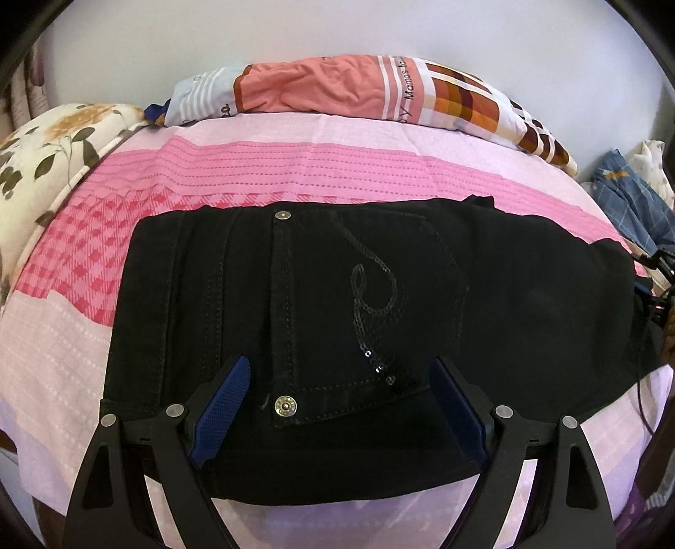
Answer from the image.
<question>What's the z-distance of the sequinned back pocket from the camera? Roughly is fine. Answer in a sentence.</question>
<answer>The range from the camera to the sequinned back pocket is 14 cm.</answer>
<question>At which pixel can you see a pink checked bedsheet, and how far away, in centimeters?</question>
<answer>(253, 169), 27 cm</answer>
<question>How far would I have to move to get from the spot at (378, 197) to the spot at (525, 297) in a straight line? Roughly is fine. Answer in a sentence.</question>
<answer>The distance separating the spot at (378, 197) and the spot at (525, 297) is roughly 17 cm.</answer>
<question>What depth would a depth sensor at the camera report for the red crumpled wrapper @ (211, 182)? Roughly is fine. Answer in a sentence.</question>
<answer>There isn't a red crumpled wrapper in this view.</answer>
